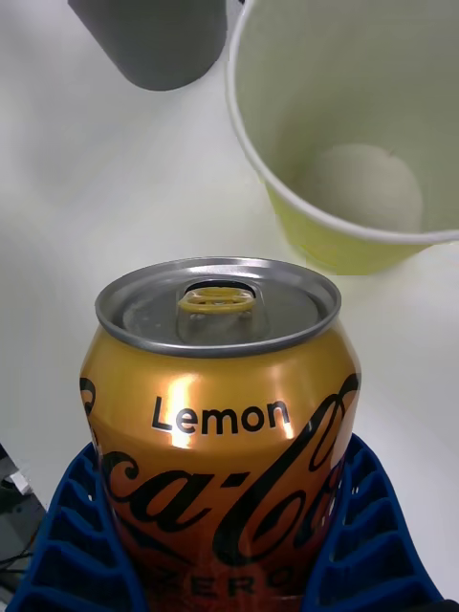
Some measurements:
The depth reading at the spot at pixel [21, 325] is 48.1 cm.
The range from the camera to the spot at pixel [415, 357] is 40.6 cm.
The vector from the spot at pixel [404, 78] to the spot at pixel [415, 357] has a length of 27.2 cm.
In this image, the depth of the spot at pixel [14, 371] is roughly 47.4 cm.
